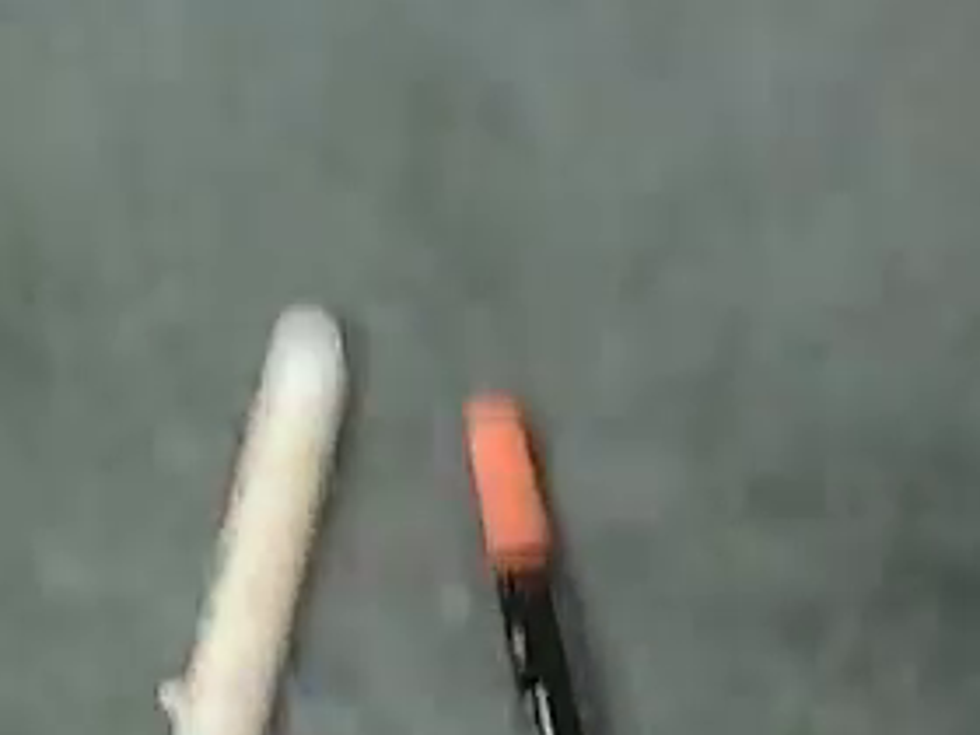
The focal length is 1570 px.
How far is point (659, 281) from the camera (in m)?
0.270
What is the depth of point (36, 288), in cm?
26.4
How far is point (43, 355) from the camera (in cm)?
26.1
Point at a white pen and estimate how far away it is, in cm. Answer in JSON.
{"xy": [222, 705], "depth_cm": 24.7}
